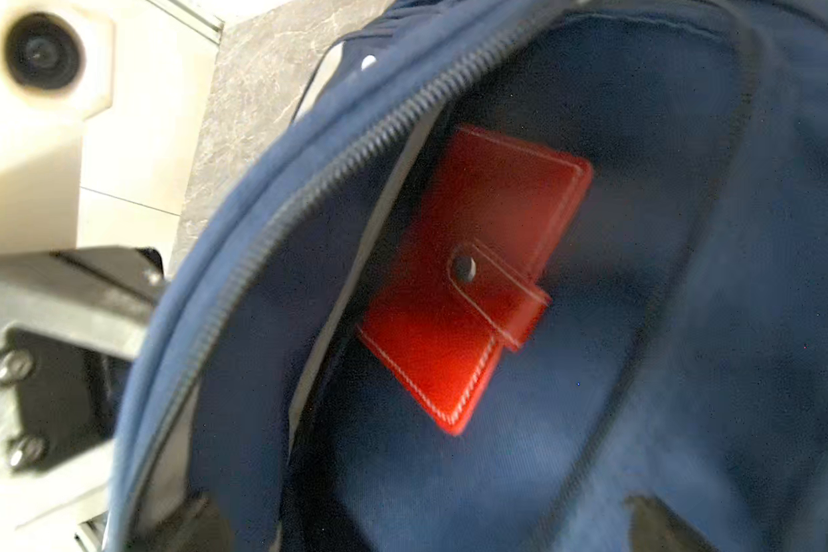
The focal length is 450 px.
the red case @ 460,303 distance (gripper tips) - 98 millimeters
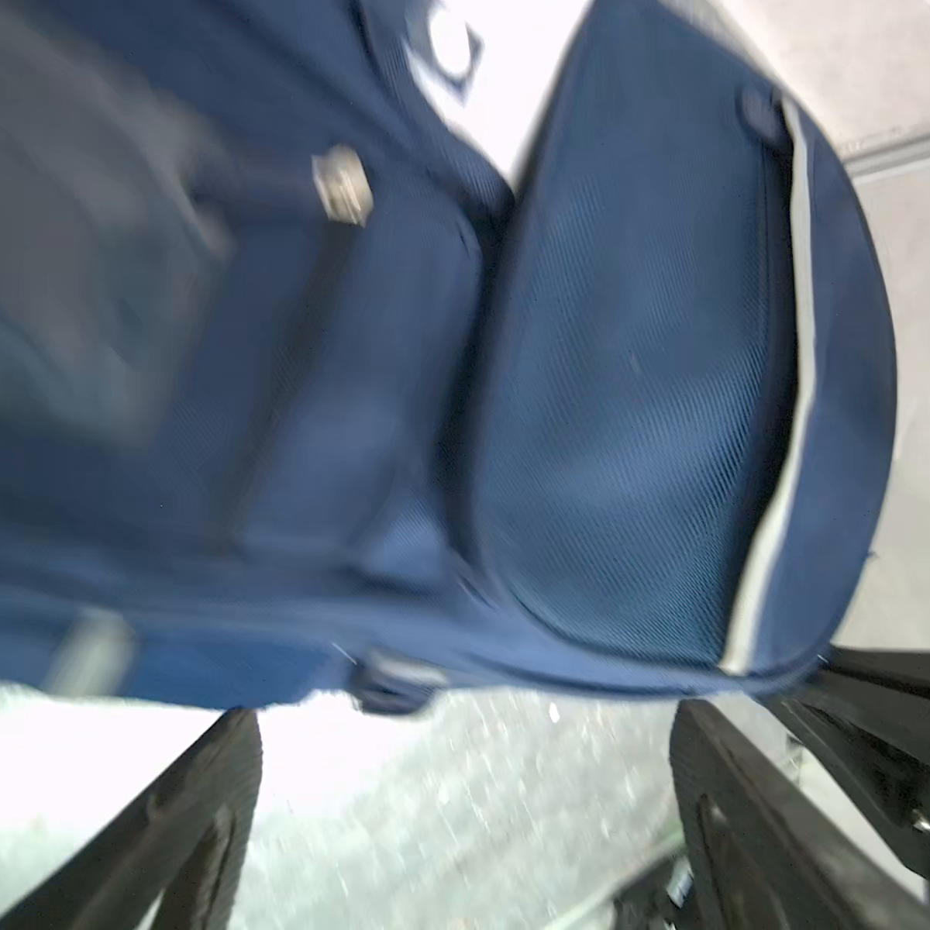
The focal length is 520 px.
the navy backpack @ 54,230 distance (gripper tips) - 153 millimeters
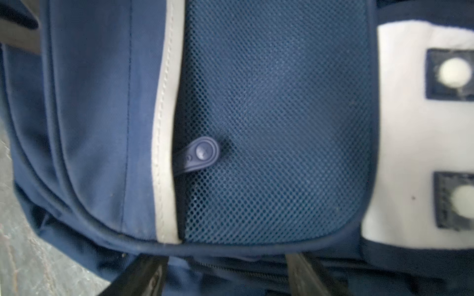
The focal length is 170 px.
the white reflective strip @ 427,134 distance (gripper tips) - 113 millimeters
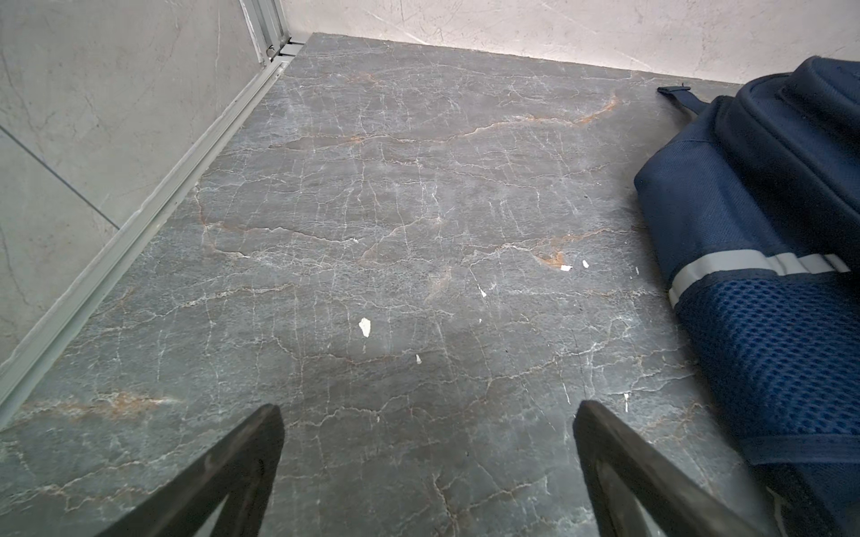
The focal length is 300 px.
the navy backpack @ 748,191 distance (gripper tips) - 209 millimeters
